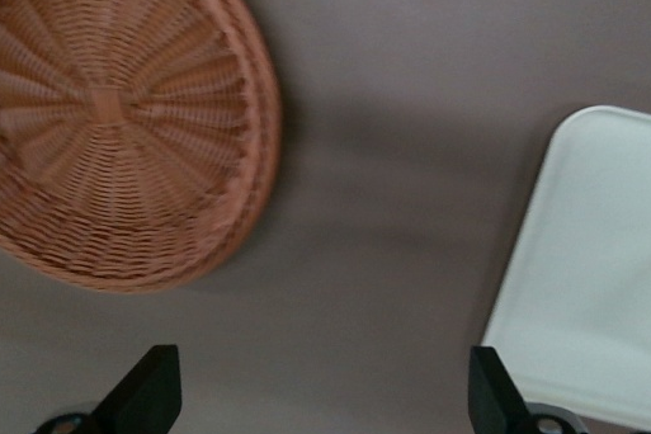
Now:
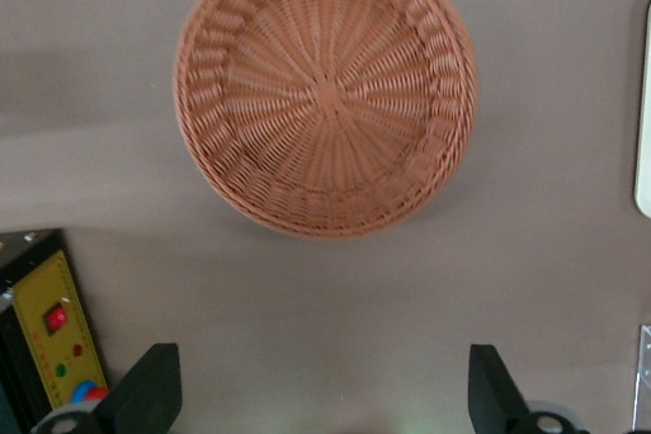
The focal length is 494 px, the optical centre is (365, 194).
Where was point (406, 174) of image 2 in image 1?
[189, 233]
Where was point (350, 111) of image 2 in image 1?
[135, 132]
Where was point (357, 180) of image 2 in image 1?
[131, 220]
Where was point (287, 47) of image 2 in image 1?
[72, 26]
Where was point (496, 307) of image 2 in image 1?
[279, 424]
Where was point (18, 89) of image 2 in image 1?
out of view
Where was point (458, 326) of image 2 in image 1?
[229, 429]
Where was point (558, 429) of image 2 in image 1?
on the gripper
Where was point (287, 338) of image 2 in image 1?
[24, 370]
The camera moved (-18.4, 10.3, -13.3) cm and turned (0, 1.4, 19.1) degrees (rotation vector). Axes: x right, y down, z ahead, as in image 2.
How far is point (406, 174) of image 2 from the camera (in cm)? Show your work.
Same point in image 1: (189, 233)
Lens distortion: small
Without the rotation = (189, 233) rotated by (0, -1.4, -19.1) degrees = (198, 291)
Shift in x = 198 - 406 = -208 px
Pixels from centre = 198 - 365 = -167 px
Depth = (focal length * move right - pixels from centre * move ahead) / shift = (494 * (-18.4) - (-167) * (-13.3)) / (-208) = (-9089.6 - 2221.1) / (-208) = -11310.7 / (-208) = 54.4 cm
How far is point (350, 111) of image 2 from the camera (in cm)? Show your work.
Same point in image 1: (135, 132)
Lens distortion: small
Without the rotation = (135, 132) rotated by (0, -1.4, -19.1) degrees = (113, 213)
Shift in x = 113 - 350 = -237 px
Pixels from centre = 113 - 365 = -252 px
Depth = (focal length * move right - pixels from centre * move ahead) / shift = (494 * (-18.4) - (-252) * (-13.3)) / (-237) = (-9089.6 - 3351.6) / (-237) = -12441.2 / (-237) = 52.5 cm
